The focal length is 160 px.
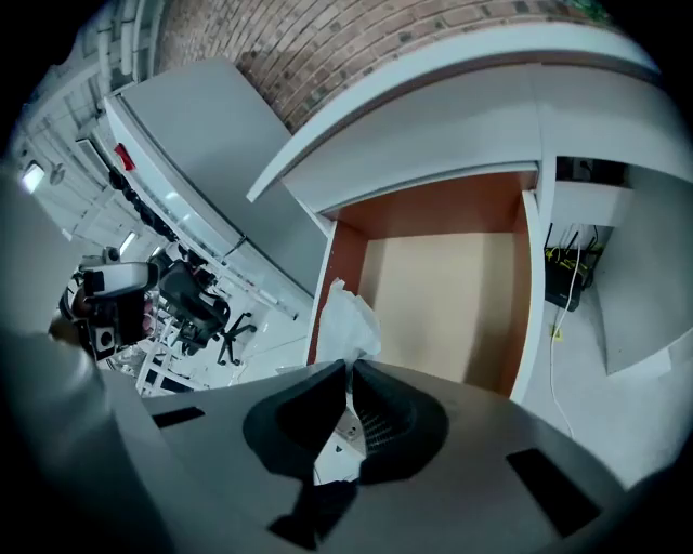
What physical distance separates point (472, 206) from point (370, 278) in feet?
0.763

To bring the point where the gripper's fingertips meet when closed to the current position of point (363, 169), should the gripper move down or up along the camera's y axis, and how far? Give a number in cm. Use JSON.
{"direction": "up", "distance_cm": 17.8}

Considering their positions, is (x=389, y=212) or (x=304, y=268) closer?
(x=389, y=212)

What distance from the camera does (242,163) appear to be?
19.28 inches

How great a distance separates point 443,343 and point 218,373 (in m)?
2.517

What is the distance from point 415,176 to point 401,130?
0.187 feet

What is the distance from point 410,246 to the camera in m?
0.309

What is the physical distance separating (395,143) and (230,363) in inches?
86.74

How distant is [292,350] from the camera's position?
1101 mm

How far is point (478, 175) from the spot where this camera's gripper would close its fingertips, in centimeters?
20.9

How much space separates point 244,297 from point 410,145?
2454 mm

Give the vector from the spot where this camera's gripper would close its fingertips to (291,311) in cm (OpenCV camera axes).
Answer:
(-44.3, 21.4, 114.3)

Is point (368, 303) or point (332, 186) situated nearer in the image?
point (332, 186)

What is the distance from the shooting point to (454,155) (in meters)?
0.112

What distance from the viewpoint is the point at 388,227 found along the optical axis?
11.79 inches

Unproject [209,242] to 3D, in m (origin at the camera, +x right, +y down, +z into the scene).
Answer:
(-0.675, -0.170, 0.645)

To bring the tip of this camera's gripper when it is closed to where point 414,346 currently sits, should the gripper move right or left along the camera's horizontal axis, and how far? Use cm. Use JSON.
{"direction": "right", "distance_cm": 12.2}

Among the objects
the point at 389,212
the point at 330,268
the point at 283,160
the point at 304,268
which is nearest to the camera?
the point at 283,160

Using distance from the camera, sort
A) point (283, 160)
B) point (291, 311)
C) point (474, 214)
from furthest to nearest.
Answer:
point (291, 311), point (474, 214), point (283, 160)

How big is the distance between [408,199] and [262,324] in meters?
1.675

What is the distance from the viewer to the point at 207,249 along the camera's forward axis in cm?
78.6

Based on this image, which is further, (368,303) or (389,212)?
(368,303)

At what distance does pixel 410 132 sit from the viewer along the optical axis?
0.107 metres

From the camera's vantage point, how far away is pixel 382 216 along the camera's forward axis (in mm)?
263

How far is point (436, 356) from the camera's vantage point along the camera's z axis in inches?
9.14

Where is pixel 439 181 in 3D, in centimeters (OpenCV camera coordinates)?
(9.9, -10.6, 14.9)

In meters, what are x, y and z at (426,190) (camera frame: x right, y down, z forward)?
(0.094, -0.105, 0.172)
